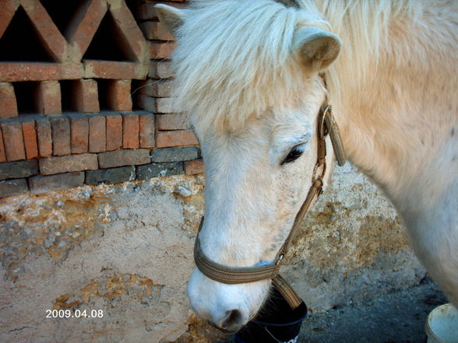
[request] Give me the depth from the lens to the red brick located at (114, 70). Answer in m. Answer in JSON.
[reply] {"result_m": 1.97}
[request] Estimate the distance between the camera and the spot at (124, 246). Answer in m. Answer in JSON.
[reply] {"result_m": 2.09}
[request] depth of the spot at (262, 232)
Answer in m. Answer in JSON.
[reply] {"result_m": 1.49}
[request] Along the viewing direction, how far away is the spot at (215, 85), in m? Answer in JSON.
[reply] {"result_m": 1.43}
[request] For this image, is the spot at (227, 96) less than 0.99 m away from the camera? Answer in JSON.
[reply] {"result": false}
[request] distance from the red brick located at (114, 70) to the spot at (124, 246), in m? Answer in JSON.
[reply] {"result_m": 0.62}
